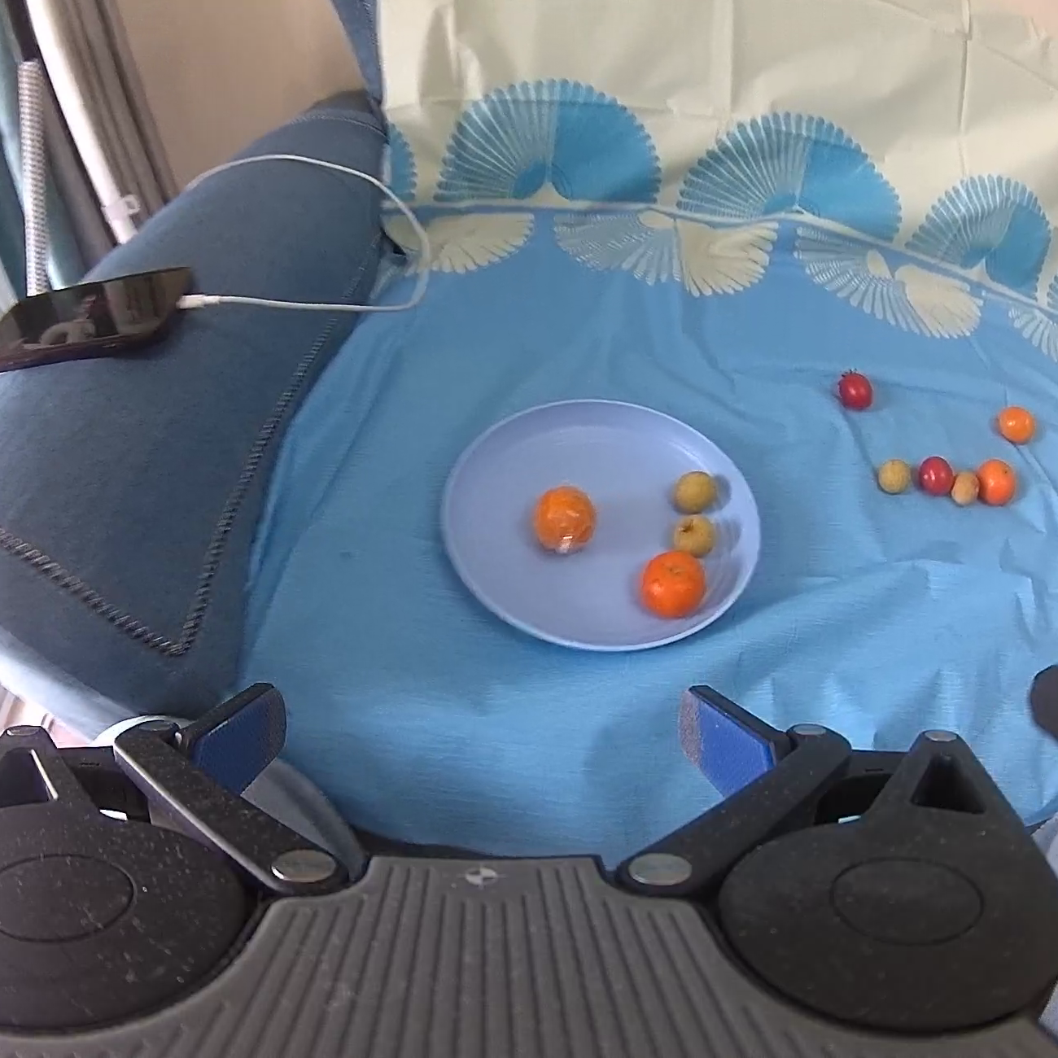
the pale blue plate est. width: 19.6 cm.
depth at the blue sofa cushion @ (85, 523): 25.3 cm.
